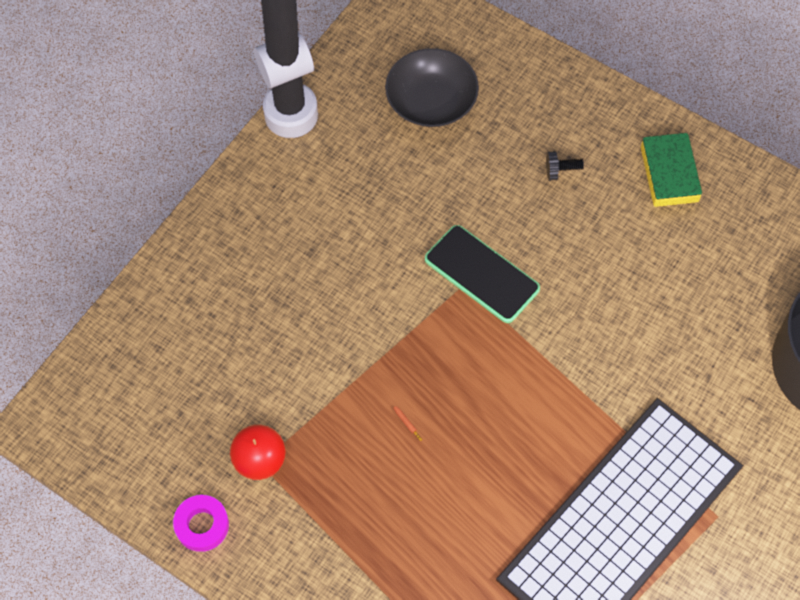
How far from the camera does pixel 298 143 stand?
6.216 ft

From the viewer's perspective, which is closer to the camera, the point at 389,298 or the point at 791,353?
the point at 791,353

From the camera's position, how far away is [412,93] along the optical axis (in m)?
1.92

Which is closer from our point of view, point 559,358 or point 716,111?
point 559,358

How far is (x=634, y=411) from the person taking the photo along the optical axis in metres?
1.73

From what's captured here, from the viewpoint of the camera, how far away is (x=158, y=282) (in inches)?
71.12

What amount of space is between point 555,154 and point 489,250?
0.16 meters

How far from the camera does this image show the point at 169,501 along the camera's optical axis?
5.515 ft

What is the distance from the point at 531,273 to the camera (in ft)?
5.93

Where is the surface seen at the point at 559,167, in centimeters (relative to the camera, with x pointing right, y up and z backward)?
(20.9, 17.3, -185.0)

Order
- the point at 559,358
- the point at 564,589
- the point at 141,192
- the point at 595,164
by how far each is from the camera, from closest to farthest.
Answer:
the point at 564,589 → the point at 559,358 → the point at 595,164 → the point at 141,192

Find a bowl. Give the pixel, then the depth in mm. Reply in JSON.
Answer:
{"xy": [432, 87], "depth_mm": 1927}

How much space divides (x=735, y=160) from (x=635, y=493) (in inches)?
19.53

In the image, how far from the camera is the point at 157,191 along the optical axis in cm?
257.2

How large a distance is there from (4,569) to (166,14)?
1.11m

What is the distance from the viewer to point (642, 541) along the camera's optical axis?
163.6cm

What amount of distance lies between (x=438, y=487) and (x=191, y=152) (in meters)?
1.13

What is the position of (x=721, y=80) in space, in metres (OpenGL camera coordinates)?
(0.606, 0.414, -2.666)
